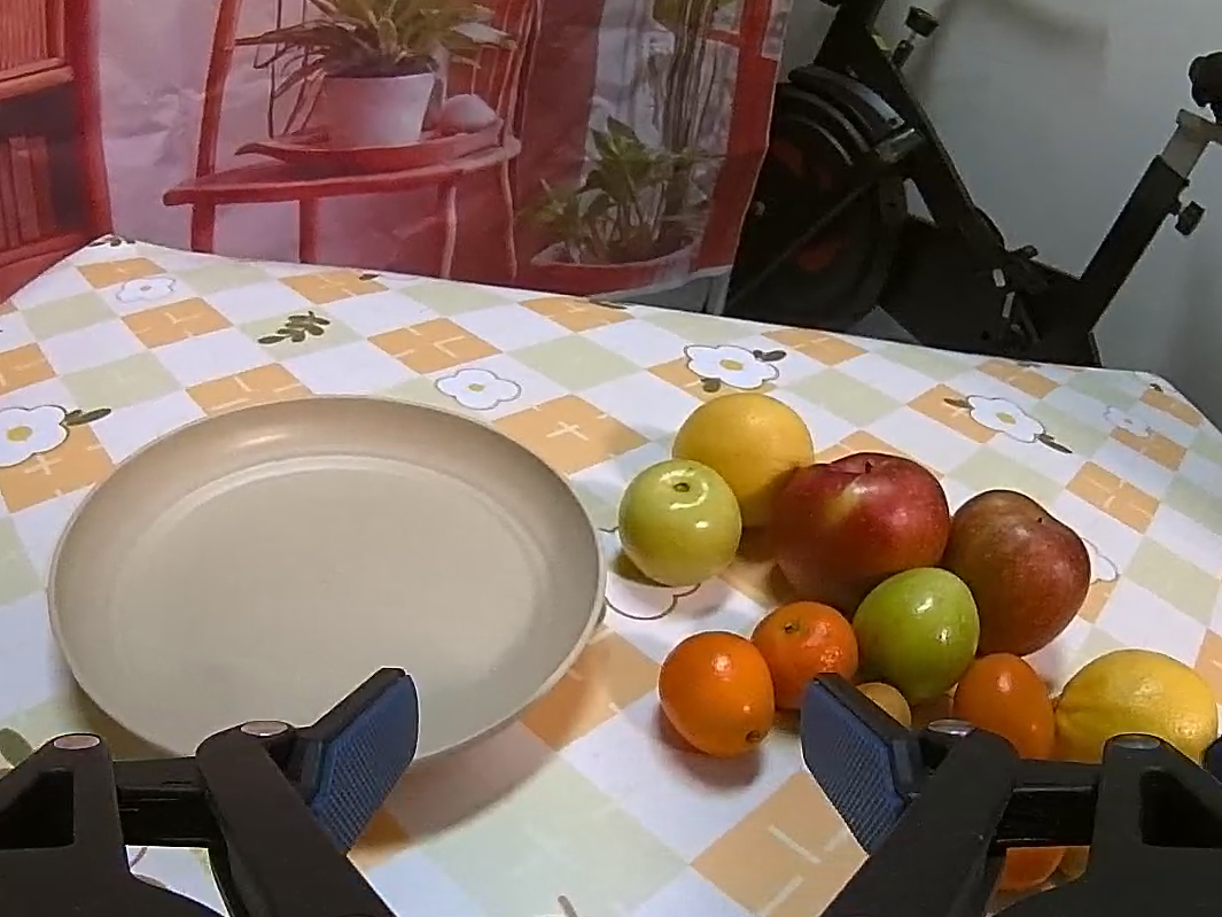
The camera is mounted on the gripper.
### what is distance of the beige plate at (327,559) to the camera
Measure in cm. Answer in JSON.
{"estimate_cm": 30.8}

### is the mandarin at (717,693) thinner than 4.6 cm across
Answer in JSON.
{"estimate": true}

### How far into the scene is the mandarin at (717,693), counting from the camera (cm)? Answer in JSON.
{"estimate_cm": 25.4}

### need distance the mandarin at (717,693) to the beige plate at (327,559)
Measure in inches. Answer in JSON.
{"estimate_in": 6.0}

